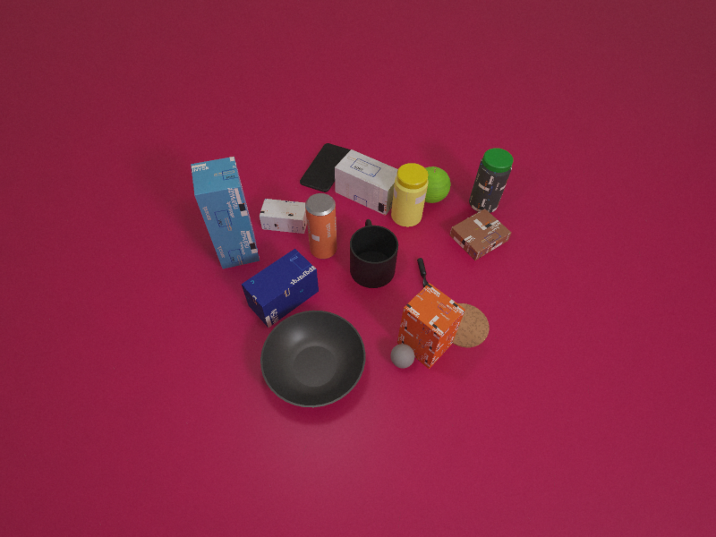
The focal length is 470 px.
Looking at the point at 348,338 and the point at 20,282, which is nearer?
the point at 348,338

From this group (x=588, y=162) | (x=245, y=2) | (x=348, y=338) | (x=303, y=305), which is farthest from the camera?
(x=245, y=2)

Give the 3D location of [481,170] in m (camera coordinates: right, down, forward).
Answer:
(0.240, -0.190, 0.916)

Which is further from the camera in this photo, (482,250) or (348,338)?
(482,250)

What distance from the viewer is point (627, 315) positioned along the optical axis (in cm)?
86.0

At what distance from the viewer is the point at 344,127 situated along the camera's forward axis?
1.150m

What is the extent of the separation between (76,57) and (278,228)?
0.866m

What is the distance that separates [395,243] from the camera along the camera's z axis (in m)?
0.863

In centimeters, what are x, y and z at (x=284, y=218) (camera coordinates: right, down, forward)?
(-14.4, -9.7, 92.7)

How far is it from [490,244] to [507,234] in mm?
43

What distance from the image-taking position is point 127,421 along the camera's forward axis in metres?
0.738

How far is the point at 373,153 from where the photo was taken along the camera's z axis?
109.9 centimetres

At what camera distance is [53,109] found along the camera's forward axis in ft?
3.848

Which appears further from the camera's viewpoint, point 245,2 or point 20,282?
point 245,2

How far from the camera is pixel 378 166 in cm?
96.9

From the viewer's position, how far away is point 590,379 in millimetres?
789

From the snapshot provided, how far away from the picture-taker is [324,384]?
2.534ft

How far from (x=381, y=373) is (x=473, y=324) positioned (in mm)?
190

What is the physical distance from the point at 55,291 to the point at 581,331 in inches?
37.56

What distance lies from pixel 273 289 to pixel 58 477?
1.351 feet

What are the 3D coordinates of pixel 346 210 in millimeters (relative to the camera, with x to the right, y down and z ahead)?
(-23, -121, 995)

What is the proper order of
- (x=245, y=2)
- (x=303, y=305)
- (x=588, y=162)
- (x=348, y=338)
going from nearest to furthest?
(x=348, y=338), (x=303, y=305), (x=588, y=162), (x=245, y=2)

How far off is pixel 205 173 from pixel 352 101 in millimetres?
568
